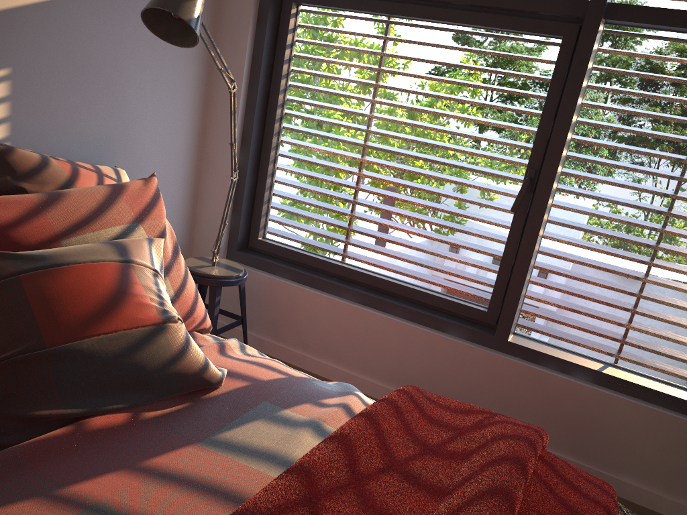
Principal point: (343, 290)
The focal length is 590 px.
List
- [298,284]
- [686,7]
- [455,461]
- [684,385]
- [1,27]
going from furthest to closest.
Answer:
[298,284] → [684,385] → [686,7] → [1,27] → [455,461]

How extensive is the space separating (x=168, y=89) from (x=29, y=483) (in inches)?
81.3

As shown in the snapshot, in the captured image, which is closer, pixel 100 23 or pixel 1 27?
pixel 1 27

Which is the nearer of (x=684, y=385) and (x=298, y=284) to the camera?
(x=684, y=385)

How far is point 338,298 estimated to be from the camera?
2926 mm

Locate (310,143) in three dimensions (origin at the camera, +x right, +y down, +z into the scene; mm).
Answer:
(-167, -737, 2990)

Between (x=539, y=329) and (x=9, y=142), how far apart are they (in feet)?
7.40

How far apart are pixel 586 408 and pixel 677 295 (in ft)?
1.91

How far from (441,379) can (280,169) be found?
135cm

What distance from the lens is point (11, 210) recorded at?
166cm

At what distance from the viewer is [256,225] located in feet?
10.4

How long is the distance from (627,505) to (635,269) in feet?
3.16

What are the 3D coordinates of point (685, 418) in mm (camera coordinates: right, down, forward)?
(1333, 499, 2317)

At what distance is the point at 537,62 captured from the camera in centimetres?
245

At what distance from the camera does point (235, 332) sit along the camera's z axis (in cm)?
320

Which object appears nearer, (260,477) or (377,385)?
(260,477)

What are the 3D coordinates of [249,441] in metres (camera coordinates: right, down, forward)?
(-0.22, 0.36, 1.41)

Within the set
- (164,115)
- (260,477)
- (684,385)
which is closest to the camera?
(260,477)

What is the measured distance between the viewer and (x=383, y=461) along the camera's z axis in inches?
52.3

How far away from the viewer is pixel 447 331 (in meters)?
2.72

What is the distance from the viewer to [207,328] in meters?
2.10

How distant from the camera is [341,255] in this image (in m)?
3.03

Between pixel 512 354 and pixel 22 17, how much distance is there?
2.28 meters
